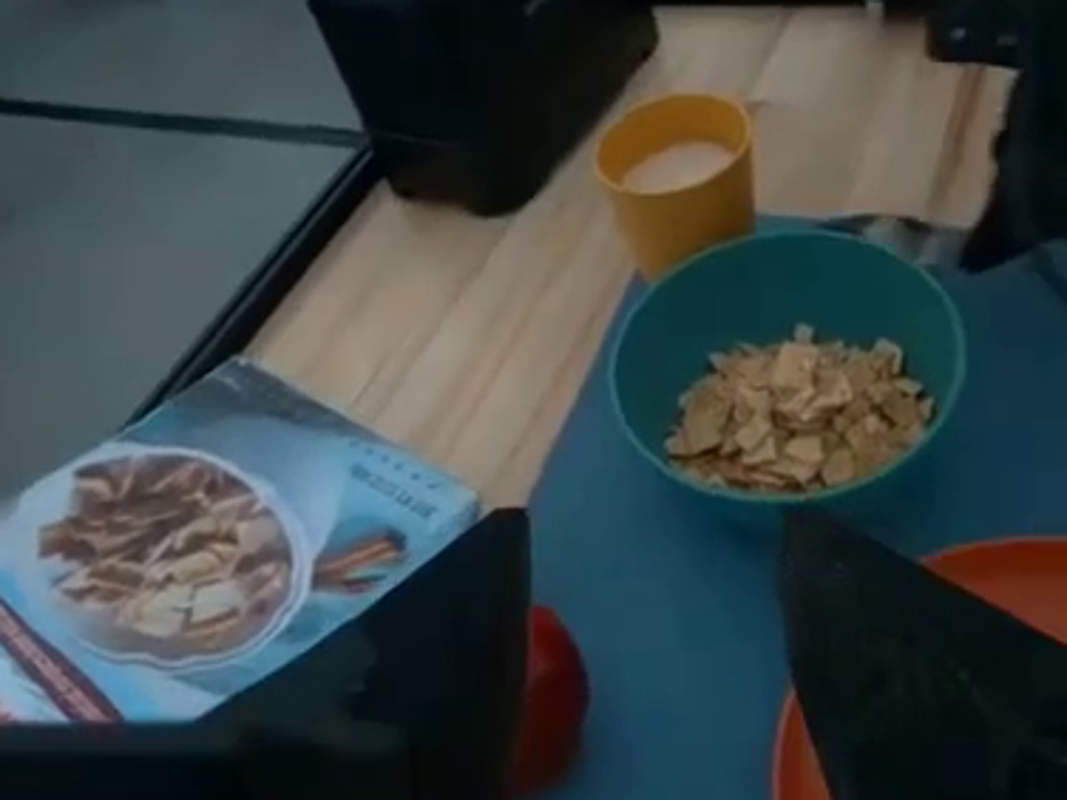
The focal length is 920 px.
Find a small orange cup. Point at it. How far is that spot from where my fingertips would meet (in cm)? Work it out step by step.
Where the fingertips would meet: pixel (670, 560), depth: about 11.0 cm
Small orange cup: pixel (676, 174), depth: about 47.6 cm
Ahead = object depth - fingertip depth = 47.6 - 11.0 = 36.6 cm
Right of the fingertips: about 3.8 cm
Down from the fingertips: about -13.6 cm
Total distance = sqrt(ahead^2 + right^2 + down^2) = sqrt(36.6^2 + 3.8^2 + (-13.6)^2) = 39.2 cm
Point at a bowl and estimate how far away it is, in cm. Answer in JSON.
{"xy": [778, 279], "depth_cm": 46.2}
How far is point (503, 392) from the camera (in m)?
0.53
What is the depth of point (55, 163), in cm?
283.4
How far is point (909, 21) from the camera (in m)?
0.66
